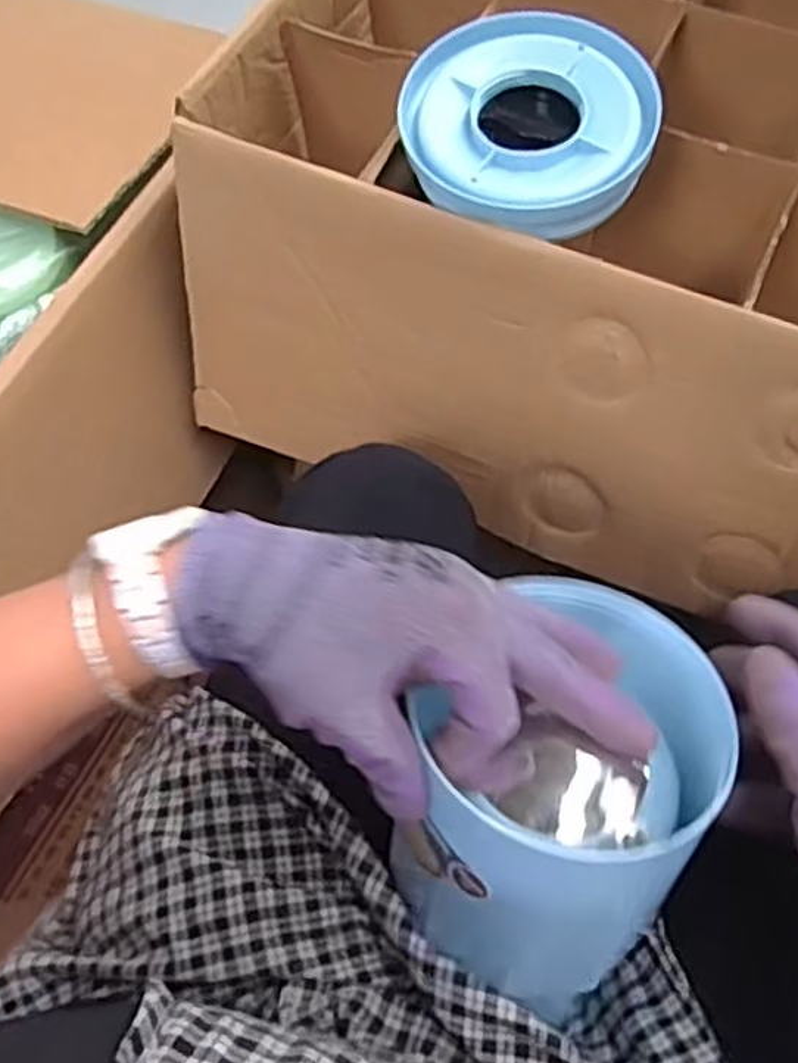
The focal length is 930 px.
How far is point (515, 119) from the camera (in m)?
0.495
